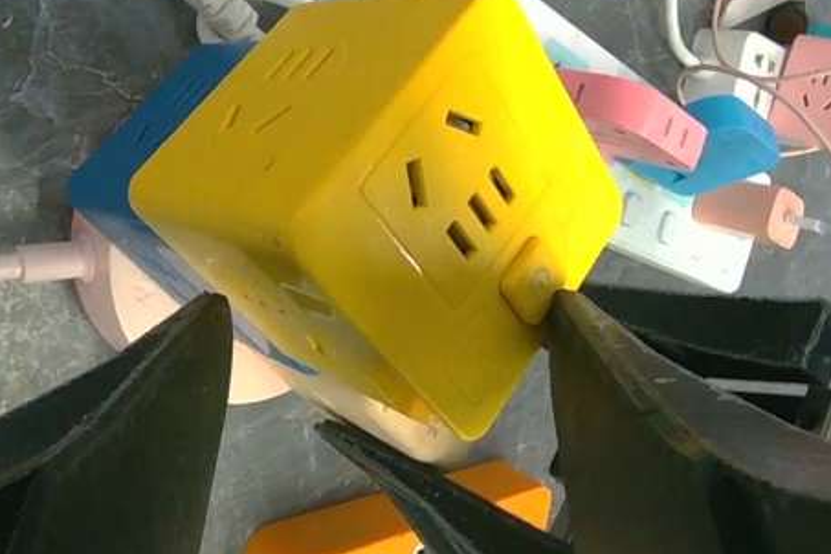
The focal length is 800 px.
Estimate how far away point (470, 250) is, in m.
0.130
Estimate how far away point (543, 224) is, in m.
0.139
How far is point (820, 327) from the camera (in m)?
0.198
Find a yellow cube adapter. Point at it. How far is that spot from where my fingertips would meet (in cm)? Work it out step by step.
Where the fingertips would meet: pixel (381, 309), depth: about 14.9 cm
Yellow cube adapter: pixel (376, 188), depth: about 11.6 cm
Forward = object depth - fingertip depth = 11.6 - 14.9 = -3.3 cm
Right of the fingertips: about 0.0 cm
Down from the fingertips: about -2.2 cm
Straight-line distance = sqrt(forward^2 + right^2 + down^2) = sqrt((-3.3)^2 + 0.0^2 + (-2.2)^2) = 4.0 cm
